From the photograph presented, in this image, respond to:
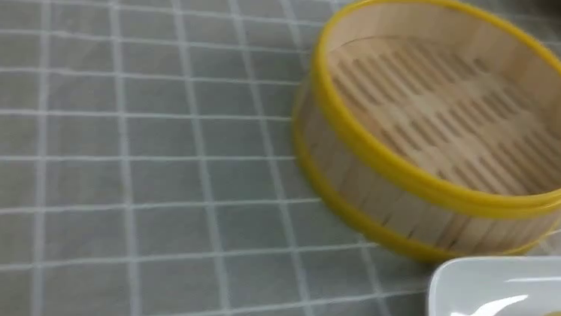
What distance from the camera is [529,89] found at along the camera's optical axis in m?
0.546

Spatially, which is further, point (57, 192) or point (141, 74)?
point (141, 74)

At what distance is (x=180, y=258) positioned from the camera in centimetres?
41.1

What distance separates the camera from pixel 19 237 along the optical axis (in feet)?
1.312

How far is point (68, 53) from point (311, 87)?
0.608 feet

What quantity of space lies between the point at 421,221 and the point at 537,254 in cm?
11.0

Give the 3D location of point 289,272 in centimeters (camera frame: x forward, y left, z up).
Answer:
(41.8, -0.5, -7.1)

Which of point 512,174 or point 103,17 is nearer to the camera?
point 512,174

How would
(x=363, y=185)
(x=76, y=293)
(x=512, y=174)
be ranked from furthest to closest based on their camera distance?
(x=512, y=174), (x=363, y=185), (x=76, y=293)

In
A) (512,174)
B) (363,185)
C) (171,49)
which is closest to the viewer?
(363,185)

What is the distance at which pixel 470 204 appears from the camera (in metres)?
0.405

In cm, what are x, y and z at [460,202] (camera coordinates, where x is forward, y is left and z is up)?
(40.4, -10.9, -2.6)

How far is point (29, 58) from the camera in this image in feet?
1.663

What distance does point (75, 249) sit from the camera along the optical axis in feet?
1.317

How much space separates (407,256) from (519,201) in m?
0.082

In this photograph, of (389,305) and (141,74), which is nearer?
(389,305)

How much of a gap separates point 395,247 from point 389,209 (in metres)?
0.032

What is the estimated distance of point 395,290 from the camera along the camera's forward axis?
1.392ft

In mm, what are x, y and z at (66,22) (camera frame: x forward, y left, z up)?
(542, 160, 101)

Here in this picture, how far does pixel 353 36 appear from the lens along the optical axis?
1.790ft

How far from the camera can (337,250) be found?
17.24 inches

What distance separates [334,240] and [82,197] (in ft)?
0.520

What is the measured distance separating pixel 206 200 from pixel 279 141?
0.270 ft
